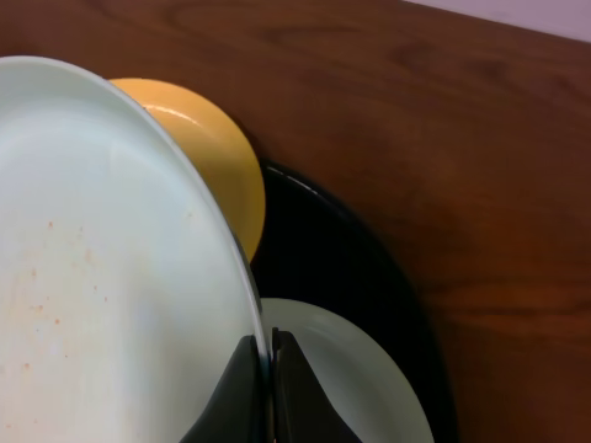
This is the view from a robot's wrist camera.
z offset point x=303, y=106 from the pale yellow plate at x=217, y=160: 99 mm
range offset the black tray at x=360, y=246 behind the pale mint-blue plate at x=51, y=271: 167 mm
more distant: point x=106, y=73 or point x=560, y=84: point x=560, y=84
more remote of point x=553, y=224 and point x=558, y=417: point x=553, y=224
